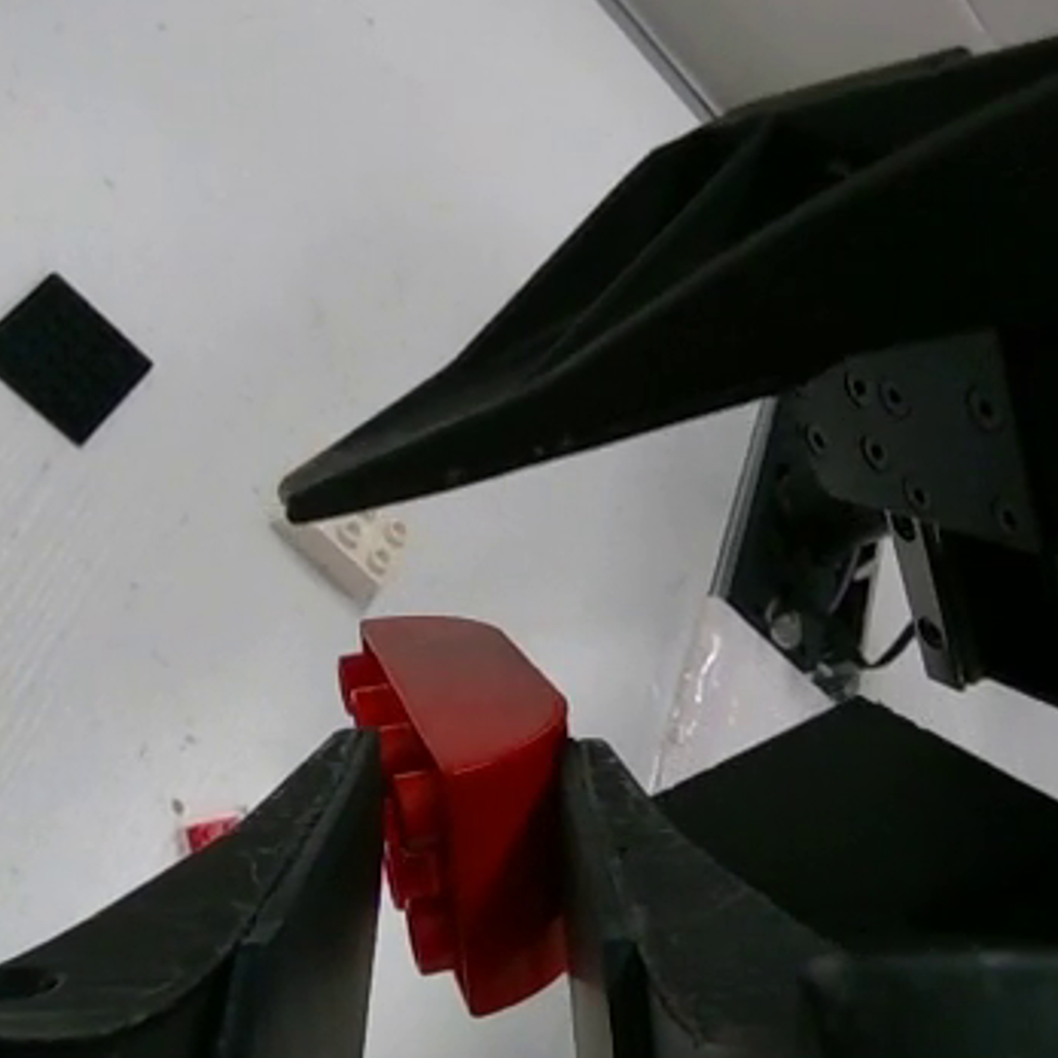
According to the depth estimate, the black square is 17 in from the camera.
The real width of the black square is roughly 2 in.
